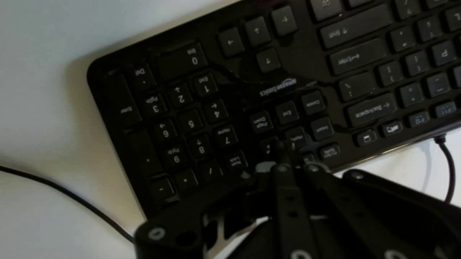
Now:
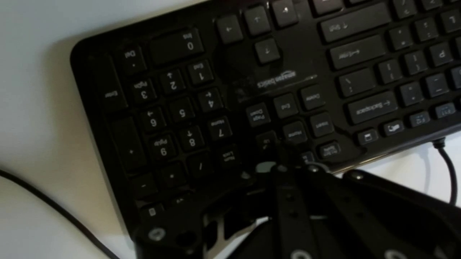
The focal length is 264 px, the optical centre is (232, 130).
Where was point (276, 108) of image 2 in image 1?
[278, 115]
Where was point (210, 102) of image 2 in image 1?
[216, 112]
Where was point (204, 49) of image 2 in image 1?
[207, 63]
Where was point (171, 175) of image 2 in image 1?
[185, 179]
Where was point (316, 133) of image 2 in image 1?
[317, 137]
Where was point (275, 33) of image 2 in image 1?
[275, 43]
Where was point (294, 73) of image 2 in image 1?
[294, 80]
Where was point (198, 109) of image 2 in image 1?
[206, 119]
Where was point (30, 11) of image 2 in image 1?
[46, 35]
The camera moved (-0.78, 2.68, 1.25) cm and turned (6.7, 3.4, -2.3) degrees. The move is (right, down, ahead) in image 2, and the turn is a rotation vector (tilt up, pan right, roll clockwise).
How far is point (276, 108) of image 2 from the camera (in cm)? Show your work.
Match in image 1: (278, 115)
Lens distortion: small
Without the rotation = (278, 115) rotated by (-6.7, -3.4, 2.3) degrees = (262, 147)
Disparity in y = 147 - 108 = 39 px
Pixels from centre = 147 - 130 = 17 px
Depth = (focal length · move down - pixels from centre · move ahead) / disparity = (264 · 2.68 - 17 · 1.25) / 39 = (707.52 - 21.25) / 39 = 686.27 / 39 = 17.6 cm
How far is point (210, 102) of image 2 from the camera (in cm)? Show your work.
Match in image 1: (216, 112)
Lens distortion: small
Without the rotation = (216, 112) rotated by (-6.7, -3.4, 2.3) degrees = (200, 142)
Disparity in y = 142 - 102 = 40 px
Pixels from centre = 142 - 130 = 12 px
Depth = (focal length · move down - pixels from centre · move ahead) / disparity = (264 · 2.68 - 12 · 1.25) / 40 = (707.52 - 15) / 40 = 692.52 / 40 = 17.3 cm
